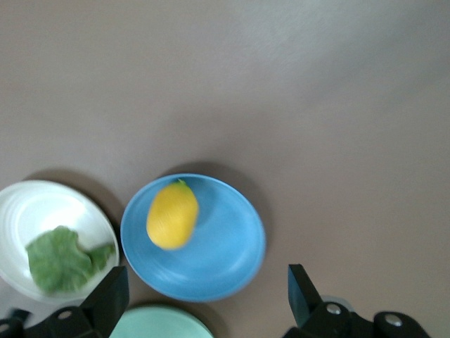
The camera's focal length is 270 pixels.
How far back from the lens is the lemon? (in m) Reply in plain English. Measured from the camera, the lemon is 0.337 m away.
Exceeds 0.03 m in width: the lemon? Reply YES or NO. YES
distance from the lemon near (174, 208) to the crinkled green lettuce near (61, 267)? (in m) Reply in plain English. The estimated distance from the crinkled green lettuce near (61, 267) to the lemon near (174, 208) is 0.227 m.
What is the longest dimension of the lemon? (in m) Reply in plain English. The true length of the lemon, not its pixel size, is 0.090 m.
How far does the crinkled green lettuce lie from the point of view of this shot? (in m) Reply in plain English. Along the camera's viewing axis, the crinkled green lettuce is 0.414 m out.
